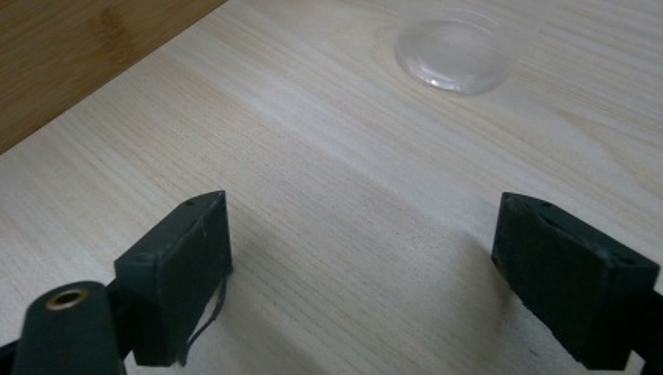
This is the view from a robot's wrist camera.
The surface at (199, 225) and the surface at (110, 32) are 10.6 centimetres apart.
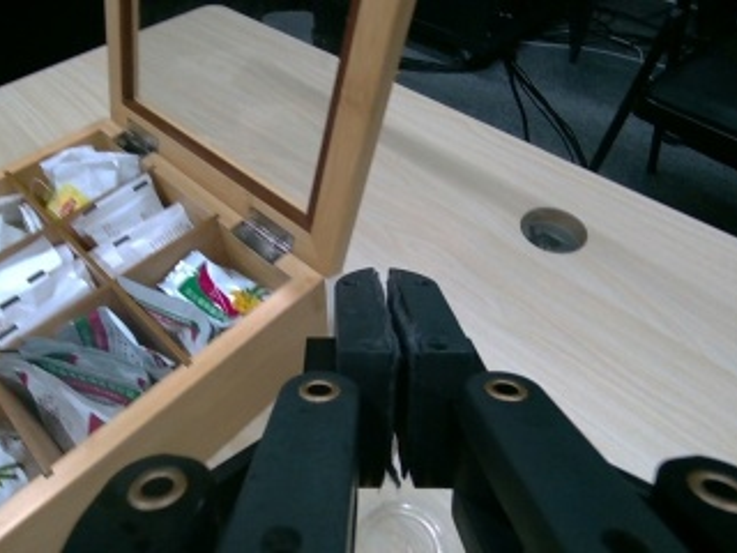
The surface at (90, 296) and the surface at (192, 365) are 7.2 centimetres apart.
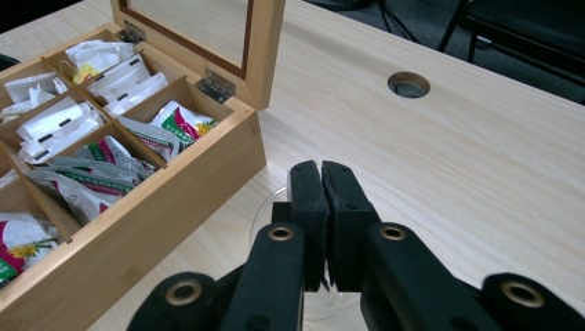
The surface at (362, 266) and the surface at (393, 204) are 20.1 centimetres apart.
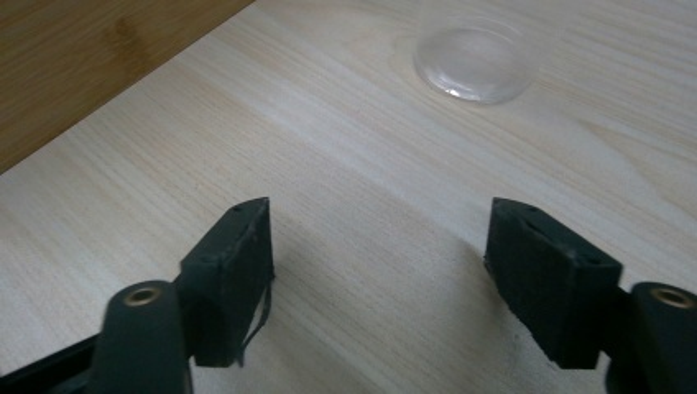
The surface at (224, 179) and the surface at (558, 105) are 13.0 centimetres apart.
